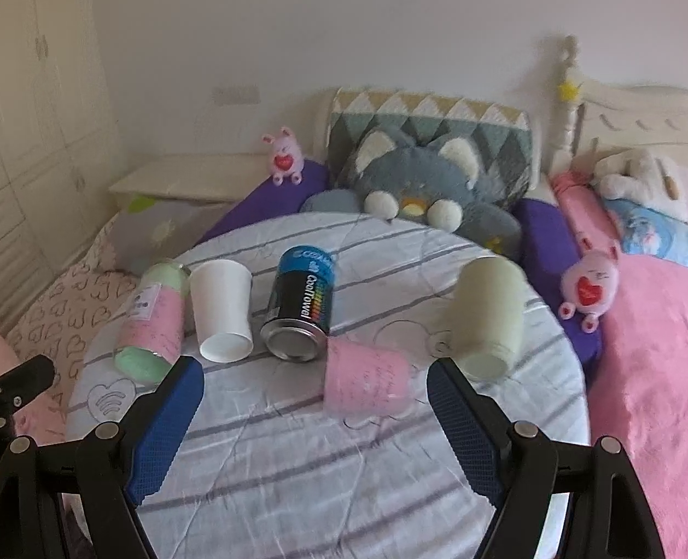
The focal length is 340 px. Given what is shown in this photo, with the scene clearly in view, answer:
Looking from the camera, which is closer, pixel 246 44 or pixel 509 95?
pixel 509 95

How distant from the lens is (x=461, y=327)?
289 millimetres

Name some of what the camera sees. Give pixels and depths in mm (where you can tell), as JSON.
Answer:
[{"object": "pink-and-green canister", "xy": [153, 322], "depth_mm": 277}, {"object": "black-and-blue can", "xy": [300, 307], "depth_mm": 294}, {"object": "white paper cup", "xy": [220, 309], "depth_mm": 297}, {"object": "sage green cup", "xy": [490, 317], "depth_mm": 273}, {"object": "pink bed", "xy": [675, 391]}, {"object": "small pink cup", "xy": [367, 380], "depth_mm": 243}]

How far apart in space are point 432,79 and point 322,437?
113.1 cm

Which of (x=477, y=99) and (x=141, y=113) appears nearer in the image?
(x=477, y=99)

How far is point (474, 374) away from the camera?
0.935 ft

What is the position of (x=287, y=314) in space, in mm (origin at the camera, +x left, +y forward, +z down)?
(48, 288, 31)

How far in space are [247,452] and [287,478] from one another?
0.133ft

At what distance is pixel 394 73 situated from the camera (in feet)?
3.304

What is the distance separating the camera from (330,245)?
0.458 meters

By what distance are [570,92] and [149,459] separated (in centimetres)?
120.9

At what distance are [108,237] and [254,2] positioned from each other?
3.659ft

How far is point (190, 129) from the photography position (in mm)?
1424

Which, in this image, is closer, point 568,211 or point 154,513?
point 154,513

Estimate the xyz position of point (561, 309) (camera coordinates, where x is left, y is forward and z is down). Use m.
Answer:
(-0.397, 0.519, 0.056)

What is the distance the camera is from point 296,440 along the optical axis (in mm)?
254

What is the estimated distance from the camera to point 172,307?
30.6cm

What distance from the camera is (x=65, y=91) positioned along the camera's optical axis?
1.106m
